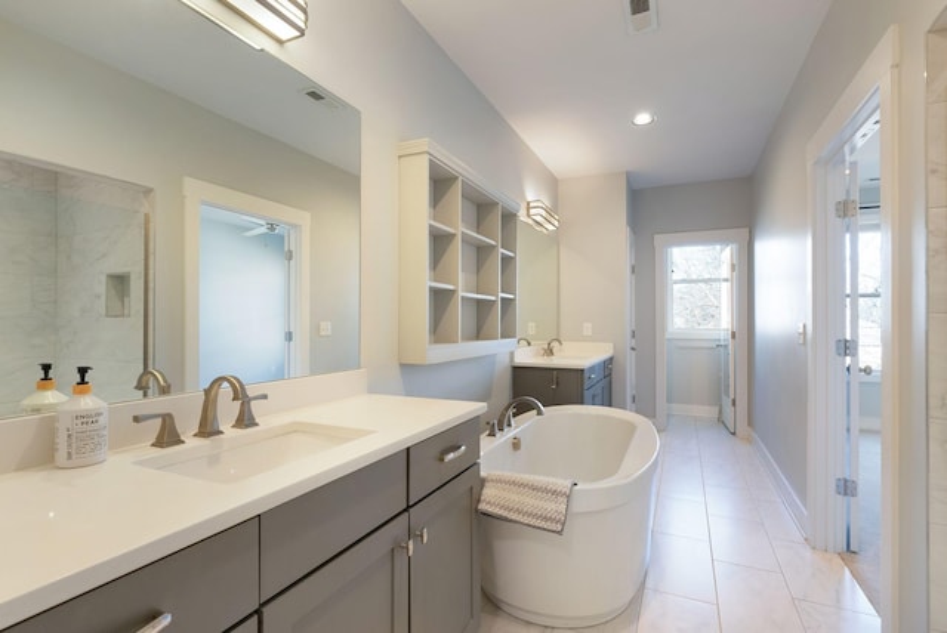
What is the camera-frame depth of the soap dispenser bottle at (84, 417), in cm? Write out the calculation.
Edge pixels: (81, 366), (81, 467)
Physical size parallel to the image plane ≈ 19.9 cm
Size in pixels = 467 - 366 = 101 px
Focal length ≈ 450 px
Distance = focal length · physical size / size in pixels = 450 · 19.9 / 101 = 88.7 cm
